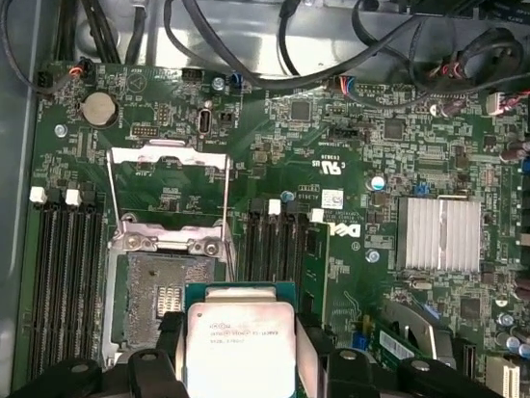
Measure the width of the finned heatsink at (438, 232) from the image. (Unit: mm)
About 47 millimetres.
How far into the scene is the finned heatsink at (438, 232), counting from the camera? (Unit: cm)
About 21.9 centimetres.
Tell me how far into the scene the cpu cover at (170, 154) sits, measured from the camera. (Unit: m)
About 0.230 metres.
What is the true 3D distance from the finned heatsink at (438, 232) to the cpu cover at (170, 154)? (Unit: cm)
About 16.3 centimetres.
